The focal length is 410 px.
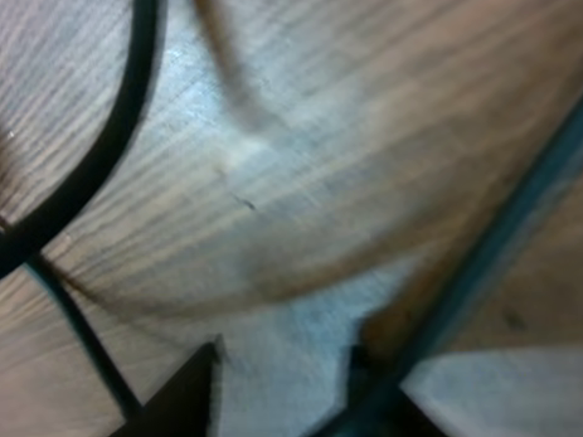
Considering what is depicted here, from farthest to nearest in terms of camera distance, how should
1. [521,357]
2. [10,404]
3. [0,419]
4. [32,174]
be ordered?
[0,419], [10,404], [32,174], [521,357]

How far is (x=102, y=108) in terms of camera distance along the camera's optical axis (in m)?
0.093

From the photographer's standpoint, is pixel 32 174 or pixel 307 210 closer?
pixel 307 210

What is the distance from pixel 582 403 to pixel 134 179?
0.108 meters

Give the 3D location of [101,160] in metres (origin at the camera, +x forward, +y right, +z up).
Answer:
(0.088, -0.042, 0.013)

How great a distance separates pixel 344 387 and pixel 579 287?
0.054 m

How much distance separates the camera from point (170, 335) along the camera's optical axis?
12.8 cm

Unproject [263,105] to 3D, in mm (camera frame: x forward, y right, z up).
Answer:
(76, -5, 21)

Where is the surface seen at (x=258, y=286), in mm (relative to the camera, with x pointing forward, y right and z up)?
(101, -8, -17)

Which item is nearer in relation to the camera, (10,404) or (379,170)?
(379,170)

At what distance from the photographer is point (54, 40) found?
0.294 ft

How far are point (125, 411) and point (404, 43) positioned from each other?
6.50 inches

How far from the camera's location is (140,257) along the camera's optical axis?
115 millimetres

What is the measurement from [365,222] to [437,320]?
2.5 cm

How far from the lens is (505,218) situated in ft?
0.223

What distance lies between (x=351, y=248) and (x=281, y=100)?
33 millimetres

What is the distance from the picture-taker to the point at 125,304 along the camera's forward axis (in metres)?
0.130

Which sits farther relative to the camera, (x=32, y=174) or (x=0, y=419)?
(x=0, y=419)

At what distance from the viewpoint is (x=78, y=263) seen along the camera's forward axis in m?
0.130

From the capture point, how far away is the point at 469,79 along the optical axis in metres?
0.061

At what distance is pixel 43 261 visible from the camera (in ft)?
0.449

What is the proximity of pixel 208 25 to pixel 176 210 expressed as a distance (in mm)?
44

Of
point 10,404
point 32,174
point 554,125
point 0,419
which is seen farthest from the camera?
point 0,419
